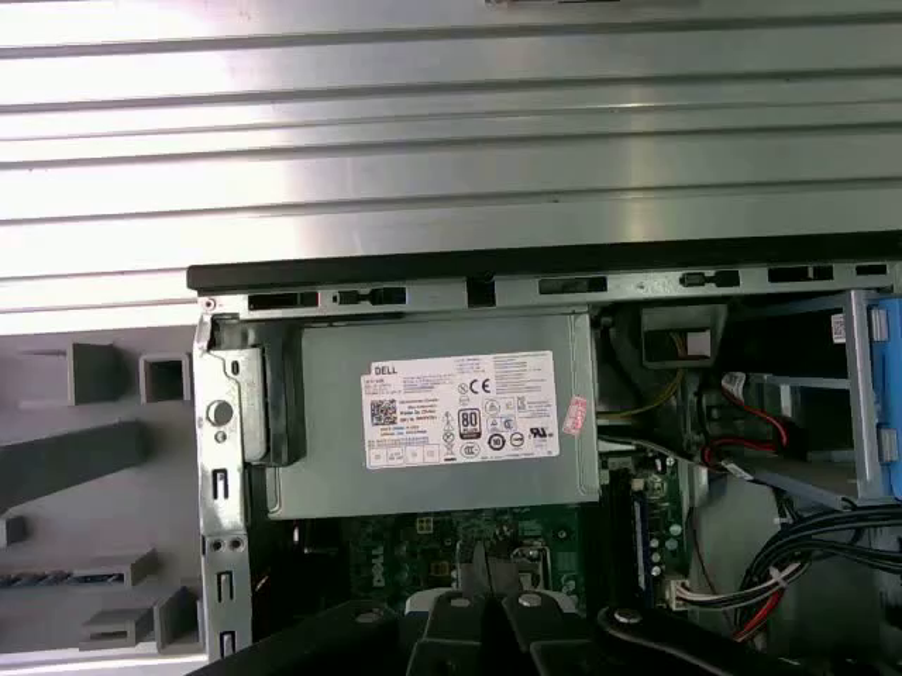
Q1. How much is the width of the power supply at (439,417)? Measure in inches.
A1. 3.0

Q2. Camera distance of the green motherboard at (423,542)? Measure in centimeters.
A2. 35.9

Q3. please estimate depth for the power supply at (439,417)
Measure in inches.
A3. 8.8

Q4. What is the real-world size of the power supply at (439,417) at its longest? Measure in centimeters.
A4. 11.2

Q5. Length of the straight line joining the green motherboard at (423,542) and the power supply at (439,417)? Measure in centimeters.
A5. 16.8

